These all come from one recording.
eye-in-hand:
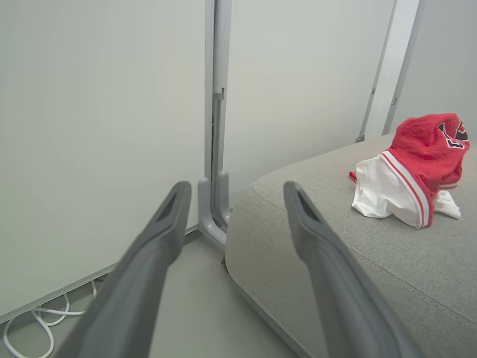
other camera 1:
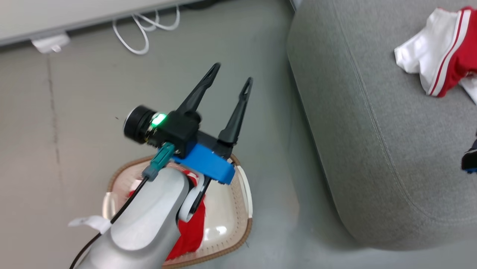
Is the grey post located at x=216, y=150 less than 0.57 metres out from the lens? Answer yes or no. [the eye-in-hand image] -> no
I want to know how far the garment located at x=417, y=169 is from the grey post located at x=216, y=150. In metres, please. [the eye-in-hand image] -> About 0.524 metres, straight-line.
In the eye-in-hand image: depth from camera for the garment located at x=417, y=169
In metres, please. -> Somewhere near 0.364 metres.
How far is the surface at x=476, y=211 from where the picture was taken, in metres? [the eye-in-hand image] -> It's 0.393 metres away.
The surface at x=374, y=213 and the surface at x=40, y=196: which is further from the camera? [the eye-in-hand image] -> The surface at x=40, y=196, by depth.
